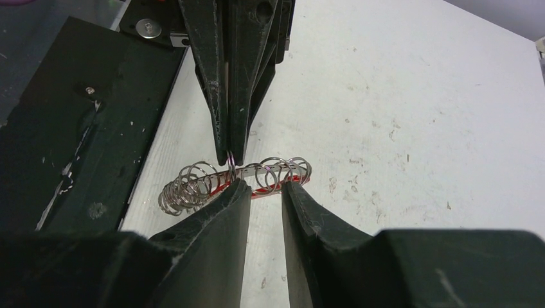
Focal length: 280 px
Range to the point at (31, 100)? Give it in cm. Return JSON.

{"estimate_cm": 28.9}

From the camera's point of view, which is nearer: the point at (375, 79) or the point at (18, 112)? Return JSON.

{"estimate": "point at (18, 112)"}

I wonder if the point at (346, 116) is further away from the camera than the point at (432, 65). Return JSON.

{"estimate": false}

